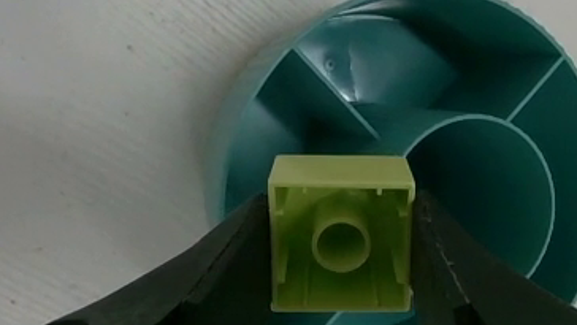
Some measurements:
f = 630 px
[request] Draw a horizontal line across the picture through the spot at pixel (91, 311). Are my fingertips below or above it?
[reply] above
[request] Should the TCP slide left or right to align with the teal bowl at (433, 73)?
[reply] right
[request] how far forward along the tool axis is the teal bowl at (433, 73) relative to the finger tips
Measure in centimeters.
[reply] 12 centimeters
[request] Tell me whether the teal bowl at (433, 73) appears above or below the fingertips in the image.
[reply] above
